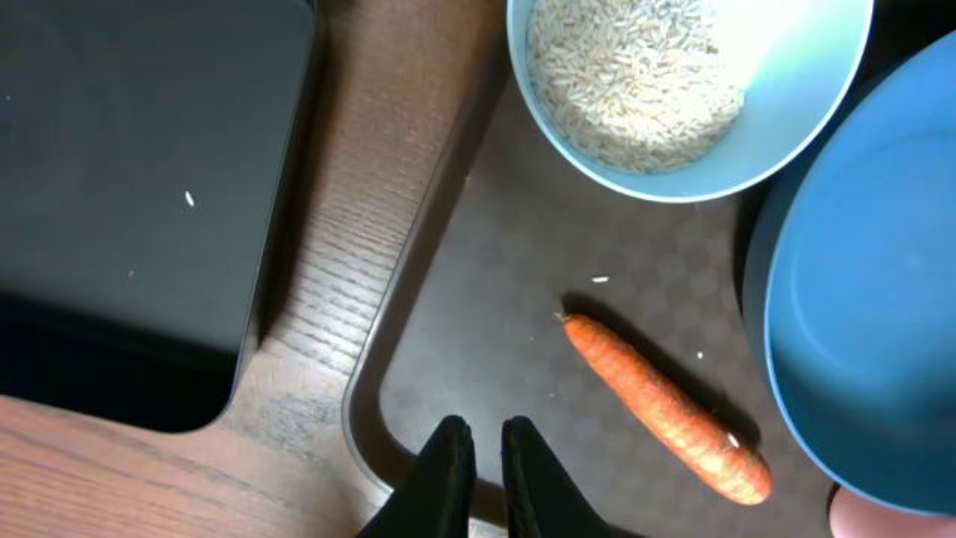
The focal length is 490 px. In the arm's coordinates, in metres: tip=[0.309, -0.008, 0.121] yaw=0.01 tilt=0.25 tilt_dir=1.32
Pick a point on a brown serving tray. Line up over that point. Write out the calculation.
Brown serving tray: at (478, 284)
Spot straight below the gripper: (461, 284)
Offset right in the image: about 0.007 m
Offset up in the image: about 0.000 m
Image right, in the arm's axes = (cos(yaw), sin(yaw)) = (cos(0.01), sin(0.01)) = (1.000, 0.010)
Image up, in the arm's axes = (-sin(yaw), cos(yaw)) = (-0.010, 1.000)
Move = offset right * image right + offset up * image up = 0.007 * (1.000, 0.010) + 0.000 * (-0.010, 1.000) = (0.007, 0.000) m
New position = tip + move = (0.309, -0.008) + (0.007, 0.000) = (0.316, -0.008) m
Length of the move = sqrt(0.007^2 + 0.000^2) = 0.007 m
Lined up to begin with (within 0.02 m)? 0.007 < 0.02, so yes
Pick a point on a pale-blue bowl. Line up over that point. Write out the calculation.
Pale-blue bowl: at (792, 90)
Spot straight below the gripper: (461, 284)
Offset right in the image: about 0.120 m
Offset up in the image: about 0.082 m
Image right, in the arm's axes = (cos(yaw), sin(yaw)) = (cos(0.01), sin(0.01)) = (1.000, 0.010)
Image up, in the arm's axes = (-sin(yaw), cos(yaw)) = (-0.010, 1.000)
Move = offset right * image right + offset up * image up = 0.120 * (1.000, 0.010) + 0.082 * (-0.010, 1.000) = (0.119, 0.083) m
New position = tip + move = (0.309, -0.008) + (0.119, 0.083) = (0.428, 0.075) m
Length of the move = sqrt(0.119^2 + 0.083^2) = 0.145 m
Lined up to begin with (within 0.02 m)? 0.145 >= 0.02, so no
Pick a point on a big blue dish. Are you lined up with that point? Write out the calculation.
Big blue dish: at (882, 301)
Spot straight below the gripper: (461, 284)
Offset right in the image: about 0.200 m
Offset up in the image: about -0.008 m
Image right, in the arm's axes = (cos(yaw), sin(yaw)) = (cos(0.01), sin(0.01)) = (1.000, 0.010)
Image up, in the arm's axes = (-sin(yaw), cos(yaw)) = (-0.010, 1.000)
Move = offset right * image right + offset up * image up = 0.200 * (1.000, 0.010) + (-0.008) * (-0.010, 1.000) = (0.200, -0.006) m
New position = tip + move = (0.309, -0.008) + (0.200, -0.006) = (0.509, -0.014) m
Length of the move = sqrt(0.200^2 + (-0.006)^2) = 0.200 m
Lined up (within 0.02 m)? 0.200 >= 0.02, so no
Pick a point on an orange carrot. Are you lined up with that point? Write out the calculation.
Orange carrot: at (665, 407)
Spot straight below the gripper: (461, 284)
Offset right in the image: about 0.089 m
Offset up in the image: about -0.051 m
Image right, in the arm's axes = (cos(yaw), sin(yaw)) = (cos(0.01), sin(0.01)) = (1.000, 0.010)
Image up, in the arm's axes = (-sin(yaw), cos(yaw)) = (-0.010, 1.000)
Move = offset right * image right + offset up * image up = 0.089 * (1.000, 0.010) + (-0.051) * (-0.010, 1.000) = (0.090, -0.050) m
New position = tip + move = (0.309, -0.008) + (0.090, -0.050) = (0.399, -0.058) m
Length of the move = sqrt(0.090^2 + (-0.050)^2) = 0.103 m
Lined up (within 0.02 m)? 0.103 >= 0.02, so no
